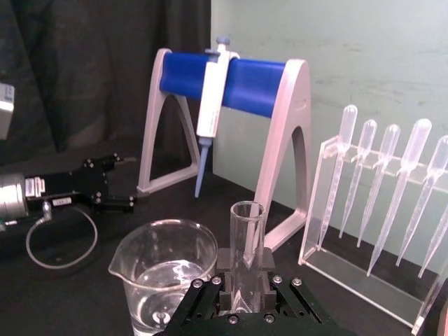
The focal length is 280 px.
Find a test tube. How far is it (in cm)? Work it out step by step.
Position in the image: (249, 227)
Opposite edges: (230, 257), (262, 257)
Size in the image = 262 − 230 = 32 px
True size ≈ 1.6 cm
Distance from the camera = focal length × true size / size in the image = 280 × 1.6 / 32 = 14.0 cm
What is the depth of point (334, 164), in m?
0.338
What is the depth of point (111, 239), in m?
0.449
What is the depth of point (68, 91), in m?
0.719
